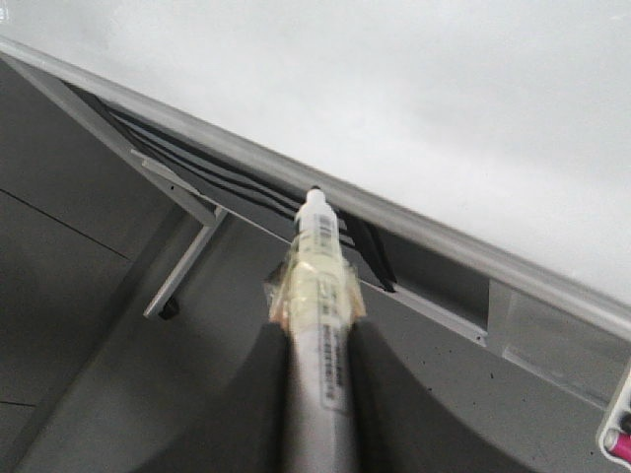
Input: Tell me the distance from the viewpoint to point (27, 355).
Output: About 1.135 metres from the camera.
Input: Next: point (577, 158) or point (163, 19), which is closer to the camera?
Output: Point (577, 158) is in front.
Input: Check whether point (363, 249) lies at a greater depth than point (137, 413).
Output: nope
